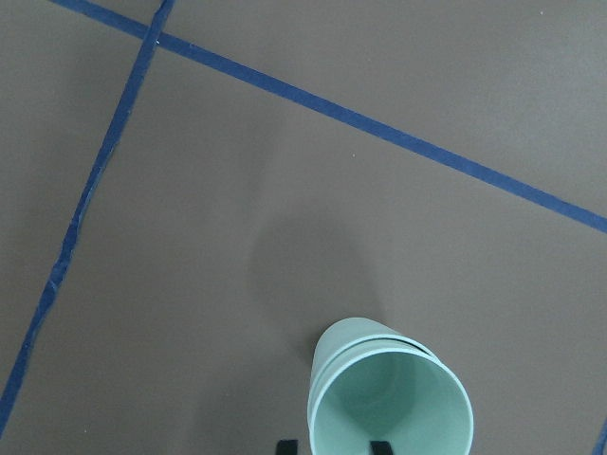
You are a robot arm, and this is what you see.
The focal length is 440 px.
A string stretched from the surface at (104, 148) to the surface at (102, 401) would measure 17 centimetres.
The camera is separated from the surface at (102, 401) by 30 centimetres.
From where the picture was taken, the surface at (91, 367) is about 30 centimetres away.
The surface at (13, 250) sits 29 centimetres from the camera.
